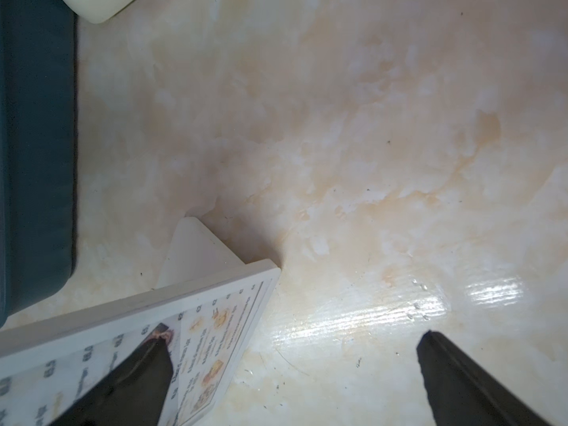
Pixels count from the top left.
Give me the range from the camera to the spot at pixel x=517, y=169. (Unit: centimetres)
16.4 centimetres
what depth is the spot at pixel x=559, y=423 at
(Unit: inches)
6.9 inches
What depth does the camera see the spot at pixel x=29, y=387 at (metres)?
0.109 metres
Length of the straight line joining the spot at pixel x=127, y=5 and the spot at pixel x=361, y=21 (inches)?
8.3 inches
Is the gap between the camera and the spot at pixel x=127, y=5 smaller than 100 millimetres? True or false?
false
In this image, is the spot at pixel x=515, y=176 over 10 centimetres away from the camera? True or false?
true
